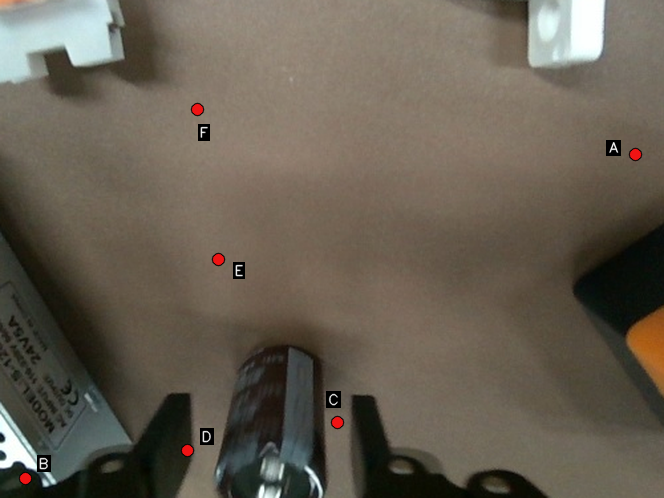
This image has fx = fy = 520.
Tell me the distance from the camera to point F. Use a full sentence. In this image, the depth of point F is roughly 145 mm.
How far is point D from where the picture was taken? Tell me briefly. Point D sits 153 mm from the camera.
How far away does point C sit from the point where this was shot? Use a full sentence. The distance from the camera to point C is 181 mm.
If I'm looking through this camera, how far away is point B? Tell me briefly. Point B is at a depth of 104 mm.
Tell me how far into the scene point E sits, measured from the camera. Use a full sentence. The picture puts point E at a depth of 160 mm.
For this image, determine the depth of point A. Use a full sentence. The range from the camera to point A is 156 mm.
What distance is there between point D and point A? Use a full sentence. The estimated distance from point A to point D is 160 mm.
